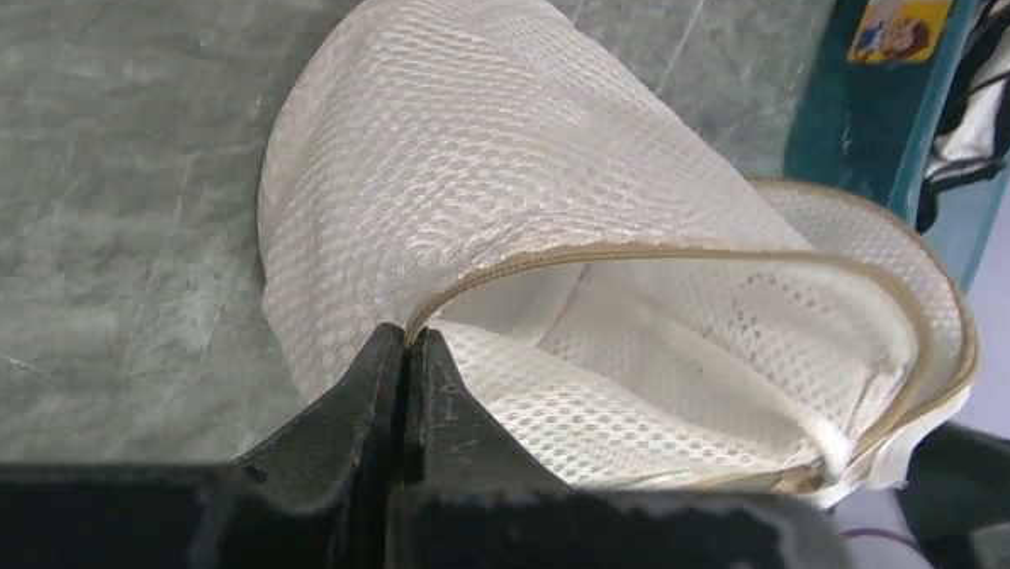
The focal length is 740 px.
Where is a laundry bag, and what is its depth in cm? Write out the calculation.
Location: (701, 321)
Edges: (270, 144), (972, 379)
Apparent size = sqrt((972 - 270)^2 + (379 - 144)^2) = 740 px
Actual size: about 22.6 cm
Depth = focal length * actual size / apparent size = 740 * 22.6 / 740 = 22.6 cm
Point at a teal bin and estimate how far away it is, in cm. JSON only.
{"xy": [871, 106], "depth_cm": 43.8}
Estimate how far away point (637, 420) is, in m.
0.212
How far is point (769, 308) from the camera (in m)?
0.230
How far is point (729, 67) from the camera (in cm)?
40.4
